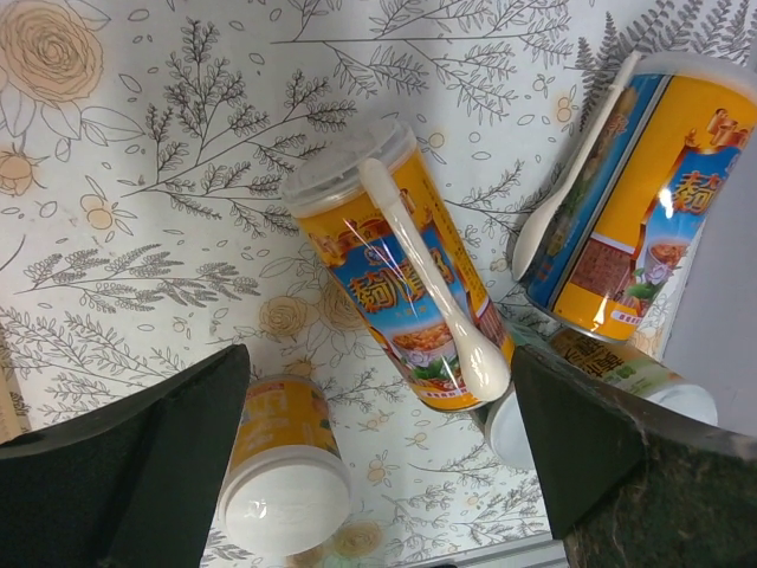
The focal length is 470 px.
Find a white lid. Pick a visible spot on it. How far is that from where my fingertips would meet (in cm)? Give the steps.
Where the fingertips would meet: pixel (380, 347), depth: about 14.9 cm
White lid: pixel (327, 180), depth: about 18.4 cm
Forward = object depth - fingertip depth = 18.4 - 14.9 = 3.5 cm
Right of the fingertips: about -2.1 cm
Down from the fingertips: about -6.2 cm
Total distance = sqrt(forward^2 + right^2 + down^2) = sqrt(3.5^2 + (-2.1)^2 + (-6.2)^2) = 7.4 cm
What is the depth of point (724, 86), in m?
0.212
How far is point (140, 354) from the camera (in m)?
0.253
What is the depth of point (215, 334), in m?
0.260
